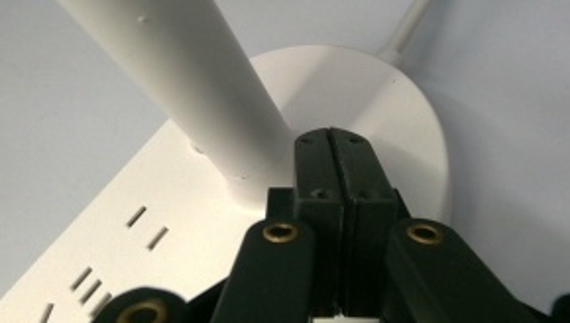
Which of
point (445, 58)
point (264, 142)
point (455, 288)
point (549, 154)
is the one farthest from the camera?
point (445, 58)

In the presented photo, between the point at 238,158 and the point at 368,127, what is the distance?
4.1 centimetres

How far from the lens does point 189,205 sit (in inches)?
5.19

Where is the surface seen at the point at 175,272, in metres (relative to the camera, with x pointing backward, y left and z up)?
(-0.122, 0.031, -0.031)

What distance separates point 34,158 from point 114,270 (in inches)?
4.76

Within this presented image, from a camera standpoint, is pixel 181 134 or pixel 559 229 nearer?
pixel 559 229

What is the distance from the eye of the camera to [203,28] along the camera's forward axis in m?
0.076

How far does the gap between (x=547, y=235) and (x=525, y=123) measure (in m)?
0.038

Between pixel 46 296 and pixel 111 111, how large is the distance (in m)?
0.105

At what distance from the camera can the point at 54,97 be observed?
0.237m

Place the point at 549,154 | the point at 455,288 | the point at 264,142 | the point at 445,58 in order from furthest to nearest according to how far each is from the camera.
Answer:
the point at 445,58
the point at 549,154
the point at 264,142
the point at 455,288

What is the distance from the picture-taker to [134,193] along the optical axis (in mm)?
142

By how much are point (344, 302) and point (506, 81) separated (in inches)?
4.40

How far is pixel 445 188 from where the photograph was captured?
0.109 m

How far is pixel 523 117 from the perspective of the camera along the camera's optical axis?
0.462ft

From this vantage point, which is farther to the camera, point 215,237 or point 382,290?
point 215,237

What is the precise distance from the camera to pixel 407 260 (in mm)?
63

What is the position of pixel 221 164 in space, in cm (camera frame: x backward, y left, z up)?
(-11.0, 1.6, -0.1)

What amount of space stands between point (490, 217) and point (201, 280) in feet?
0.284

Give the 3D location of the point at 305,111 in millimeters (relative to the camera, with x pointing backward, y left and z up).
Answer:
(-134, -7, 16)

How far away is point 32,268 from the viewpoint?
0.142 meters

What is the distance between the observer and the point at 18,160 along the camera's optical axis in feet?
0.725

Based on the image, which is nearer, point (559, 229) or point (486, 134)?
point (559, 229)
